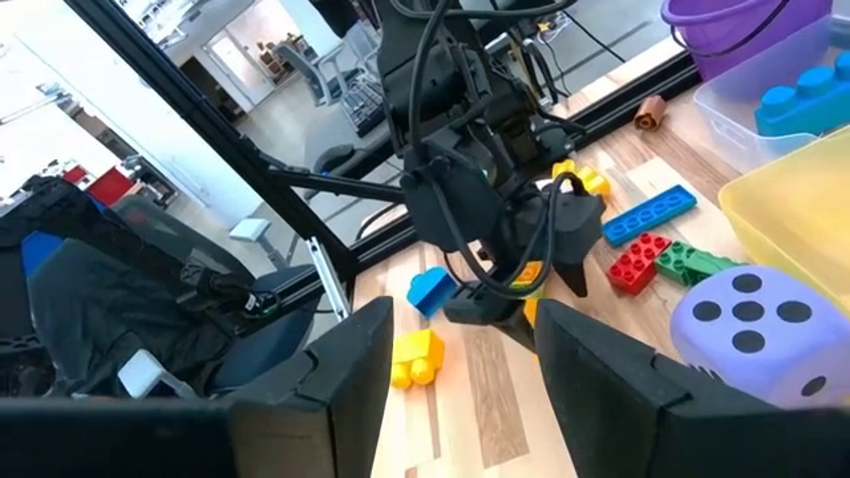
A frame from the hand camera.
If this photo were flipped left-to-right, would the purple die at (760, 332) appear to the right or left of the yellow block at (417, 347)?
left
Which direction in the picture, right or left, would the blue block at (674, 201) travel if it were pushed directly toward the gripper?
left
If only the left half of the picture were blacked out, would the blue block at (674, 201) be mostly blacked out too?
no
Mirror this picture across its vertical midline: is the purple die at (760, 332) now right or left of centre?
left
